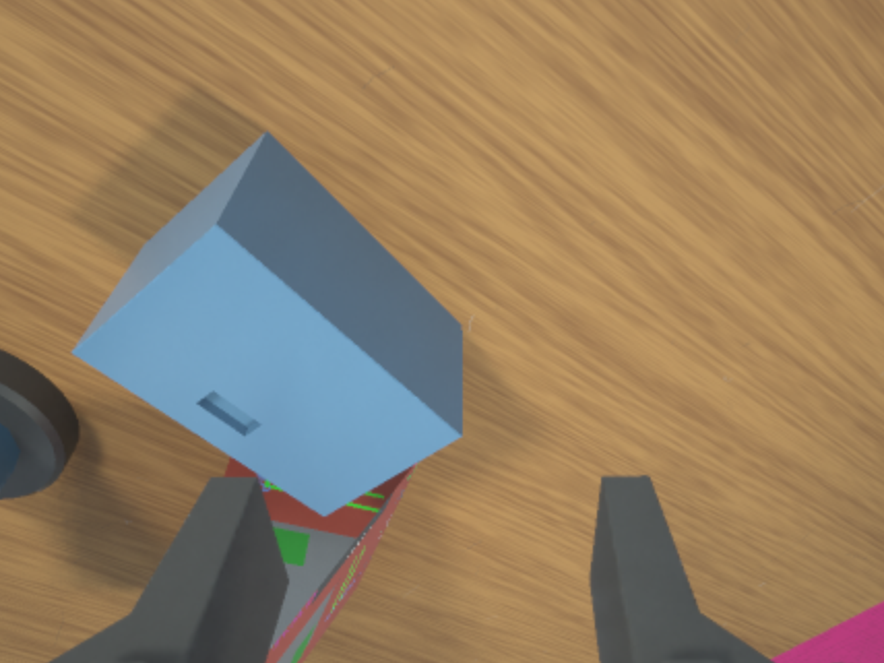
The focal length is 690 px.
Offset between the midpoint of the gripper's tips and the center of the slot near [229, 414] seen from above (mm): 114
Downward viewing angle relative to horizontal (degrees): 54
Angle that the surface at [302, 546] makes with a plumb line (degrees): 0
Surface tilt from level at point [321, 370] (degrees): 0
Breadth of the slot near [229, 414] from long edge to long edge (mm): 9
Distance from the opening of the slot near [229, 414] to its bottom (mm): 5
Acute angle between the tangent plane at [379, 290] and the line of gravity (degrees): 0
